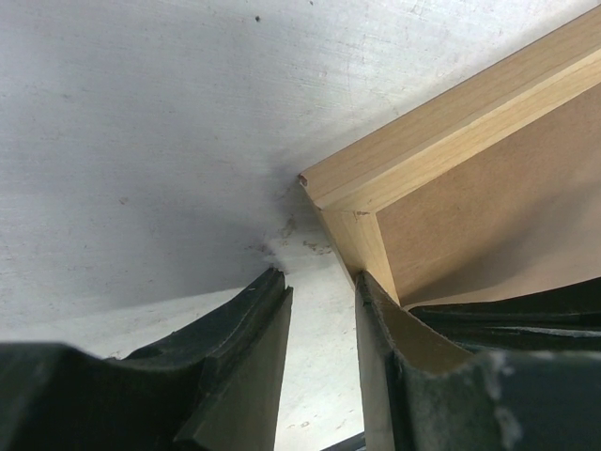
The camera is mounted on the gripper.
Euclidean the surface at (541, 284)–the surface at (429, 139)	0.231 m
viewer distance to the surface at (376, 266)	0.152 m
shallower of the surface at (505, 245) and the surface at (429, 139)	the surface at (429, 139)
the surface at (541, 284) depth value	0.286 m
direct distance the surface at (530, 55)–the surface at (452, 26)	0.035 m
the surface at (397, 128) distance to camera	0.119 m
